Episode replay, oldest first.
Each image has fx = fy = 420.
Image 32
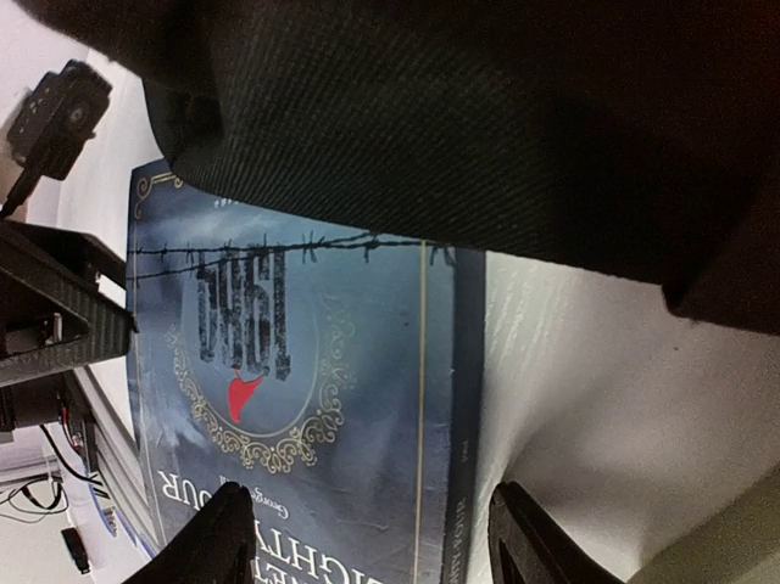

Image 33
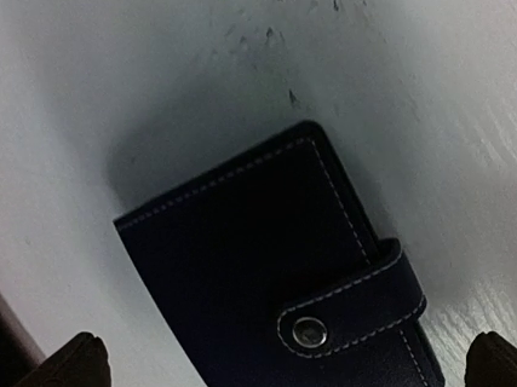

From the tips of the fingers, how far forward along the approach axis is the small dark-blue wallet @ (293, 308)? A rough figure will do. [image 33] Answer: 2cm or so.
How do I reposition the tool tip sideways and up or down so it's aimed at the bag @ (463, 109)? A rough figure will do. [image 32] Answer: Translate 1cm right and 9cm up.
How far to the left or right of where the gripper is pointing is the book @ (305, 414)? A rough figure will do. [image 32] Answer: Close to 2cm left.
